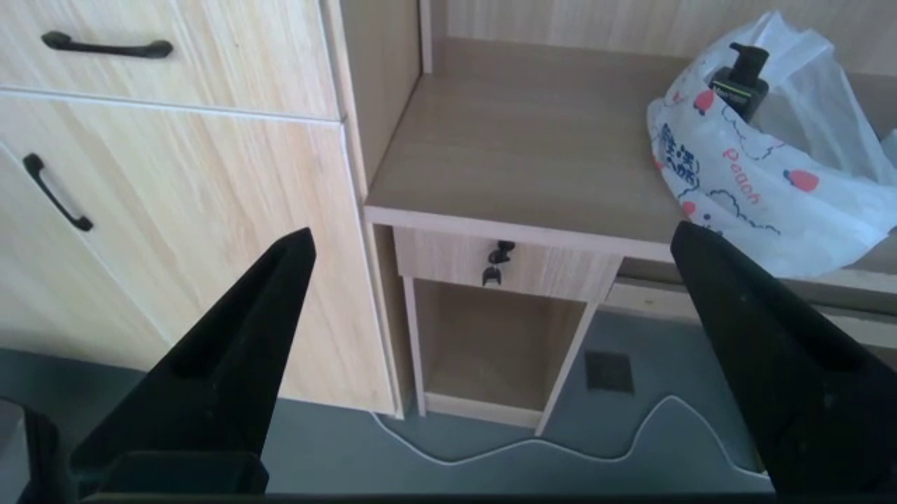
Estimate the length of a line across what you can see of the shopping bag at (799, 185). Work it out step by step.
Physical size ≈ 28.5 cm
Edge pixels: (702, 53), (855, 261)
Apparent size = √((855 − 702)² + (261 − 53)²) = 258 px
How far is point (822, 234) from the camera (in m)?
0.43
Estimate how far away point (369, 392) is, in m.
0.90
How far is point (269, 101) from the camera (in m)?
0.44
